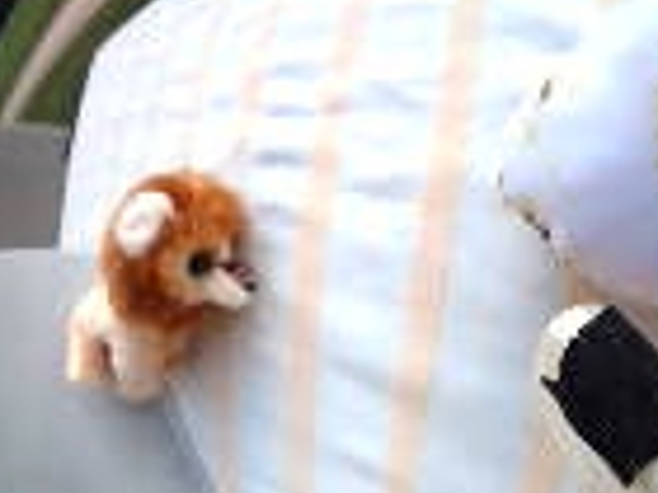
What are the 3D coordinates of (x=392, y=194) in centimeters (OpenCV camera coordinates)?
(2.7, -2.4, 16.1)

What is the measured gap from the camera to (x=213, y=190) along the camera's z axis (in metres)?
0.18

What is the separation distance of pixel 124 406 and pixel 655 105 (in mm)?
319

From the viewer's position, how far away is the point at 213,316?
229 mm

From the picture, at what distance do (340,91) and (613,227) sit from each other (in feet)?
0.49

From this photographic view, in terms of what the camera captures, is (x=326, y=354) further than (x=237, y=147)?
No

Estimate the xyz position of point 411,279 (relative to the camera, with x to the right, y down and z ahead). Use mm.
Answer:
(35, 14, 152)

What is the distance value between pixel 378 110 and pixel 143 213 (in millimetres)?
115

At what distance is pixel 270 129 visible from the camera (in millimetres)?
210

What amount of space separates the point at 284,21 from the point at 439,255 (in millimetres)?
180

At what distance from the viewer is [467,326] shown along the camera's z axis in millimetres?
135

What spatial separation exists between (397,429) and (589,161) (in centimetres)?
13.7

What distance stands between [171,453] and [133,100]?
311 mm

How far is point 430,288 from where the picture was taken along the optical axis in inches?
5.76

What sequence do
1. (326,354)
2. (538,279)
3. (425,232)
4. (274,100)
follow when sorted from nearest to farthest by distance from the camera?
(538,279), (425,232), (326,354), (274,100)

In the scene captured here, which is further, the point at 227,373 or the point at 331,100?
the point at 227,373

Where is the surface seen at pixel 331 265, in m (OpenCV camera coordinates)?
(0.001, 0.009, 0.177)

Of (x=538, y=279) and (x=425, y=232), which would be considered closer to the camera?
(x=538, y=279)

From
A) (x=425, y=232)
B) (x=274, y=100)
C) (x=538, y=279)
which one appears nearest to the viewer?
(x=538, y=279)

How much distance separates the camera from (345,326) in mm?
170

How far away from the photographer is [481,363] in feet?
0.43

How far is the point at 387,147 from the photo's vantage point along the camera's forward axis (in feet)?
0.54

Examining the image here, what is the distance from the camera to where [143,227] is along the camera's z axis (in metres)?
0.16
